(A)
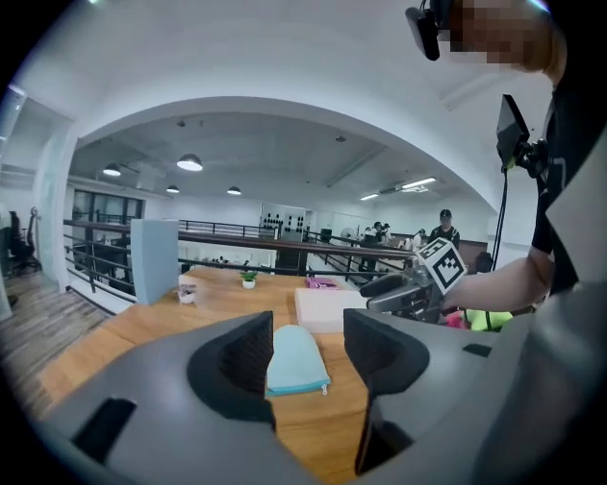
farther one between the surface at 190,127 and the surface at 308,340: The surface at 190,127
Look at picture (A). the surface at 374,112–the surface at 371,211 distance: 5780 mm
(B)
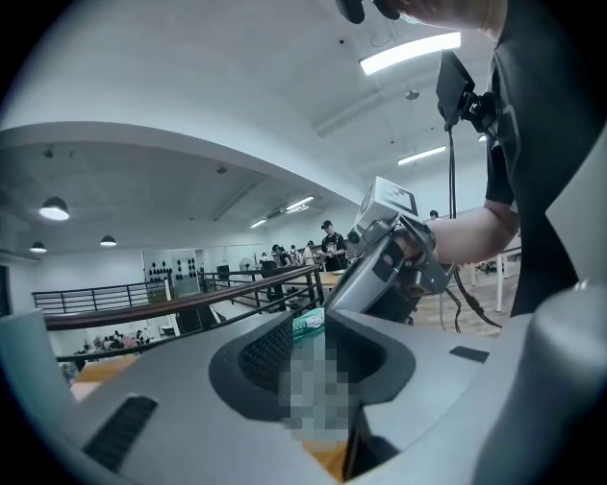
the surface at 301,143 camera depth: 1943 mm
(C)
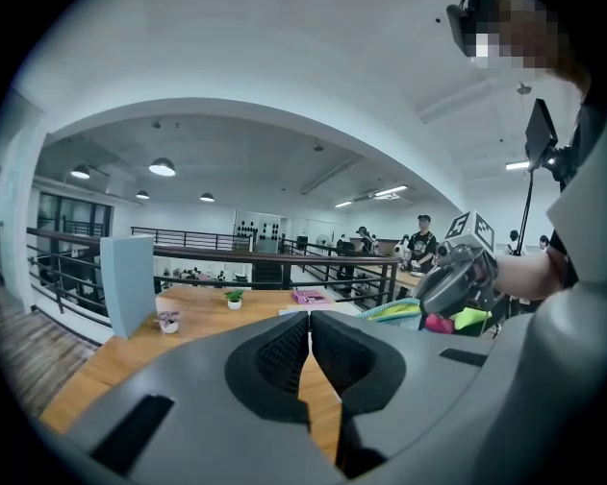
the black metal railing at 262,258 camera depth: 993 mm
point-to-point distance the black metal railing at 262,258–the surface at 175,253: 603 mm
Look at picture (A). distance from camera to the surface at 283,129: 2898 mm
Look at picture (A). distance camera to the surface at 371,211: 6255 mm
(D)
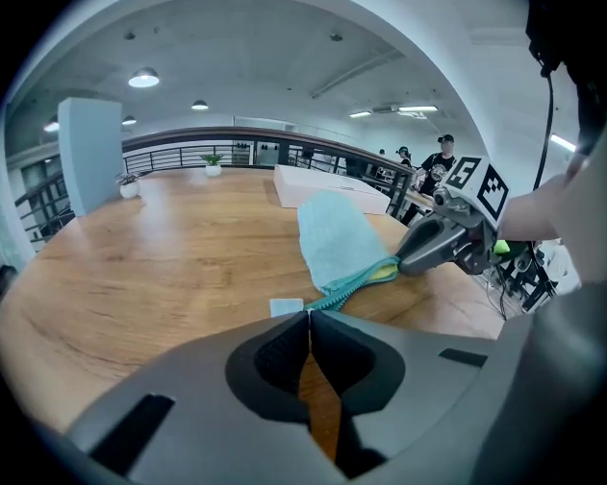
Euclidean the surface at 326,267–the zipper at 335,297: 38 mm
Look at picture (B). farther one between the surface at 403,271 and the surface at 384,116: The surface at 384,116
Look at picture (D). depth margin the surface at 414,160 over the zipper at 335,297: 3635 mm
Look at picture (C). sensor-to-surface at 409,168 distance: 1463 mm
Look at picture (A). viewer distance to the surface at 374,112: 1012 mm
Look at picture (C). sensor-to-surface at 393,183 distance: 4268 mm
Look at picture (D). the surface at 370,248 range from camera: 197 mm
